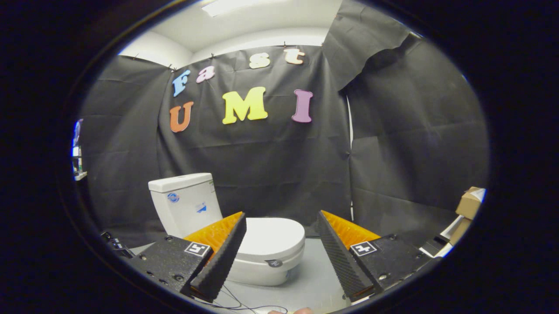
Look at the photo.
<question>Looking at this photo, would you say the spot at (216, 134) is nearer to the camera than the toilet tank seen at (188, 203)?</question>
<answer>No.</answer>
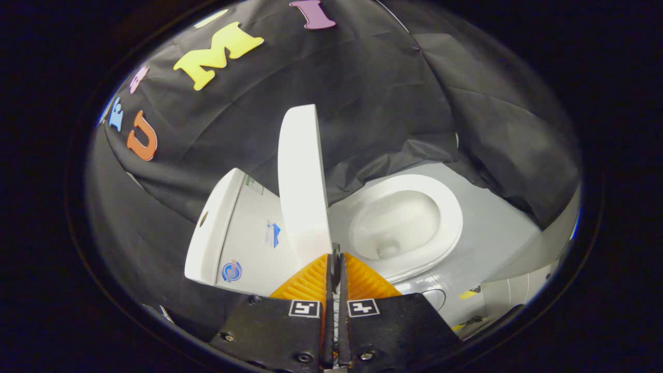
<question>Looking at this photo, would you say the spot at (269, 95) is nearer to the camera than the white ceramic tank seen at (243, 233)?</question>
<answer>No.</answer>
